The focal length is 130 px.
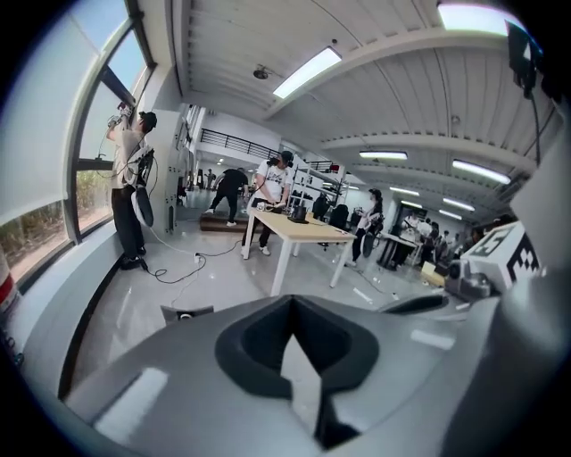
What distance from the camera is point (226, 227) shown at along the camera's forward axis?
8.626 feet

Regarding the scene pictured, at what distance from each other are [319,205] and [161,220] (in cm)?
309.1

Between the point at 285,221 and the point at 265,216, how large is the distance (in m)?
0.221

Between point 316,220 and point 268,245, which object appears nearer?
point 316,220

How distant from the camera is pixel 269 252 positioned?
222.6cm

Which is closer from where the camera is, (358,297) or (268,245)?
(358,297)

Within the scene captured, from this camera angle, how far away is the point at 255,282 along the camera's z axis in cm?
141.3

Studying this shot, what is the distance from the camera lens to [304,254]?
249.0 centimetres

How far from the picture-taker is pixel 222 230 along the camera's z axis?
8.482 feet

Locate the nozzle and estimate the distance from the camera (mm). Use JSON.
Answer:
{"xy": [186, 312], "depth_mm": 477}

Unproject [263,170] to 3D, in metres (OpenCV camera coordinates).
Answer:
(-0.312, -0.740, 1.630)

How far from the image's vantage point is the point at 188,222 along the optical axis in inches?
98.51

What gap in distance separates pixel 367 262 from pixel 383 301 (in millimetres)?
1408

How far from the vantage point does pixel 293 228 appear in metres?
1.118

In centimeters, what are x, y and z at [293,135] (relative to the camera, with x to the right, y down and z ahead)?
(15.9, -252.6, 325.3)

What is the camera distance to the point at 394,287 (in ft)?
6.301

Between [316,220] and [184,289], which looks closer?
[184,289]

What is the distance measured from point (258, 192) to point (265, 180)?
17.8 centimetres
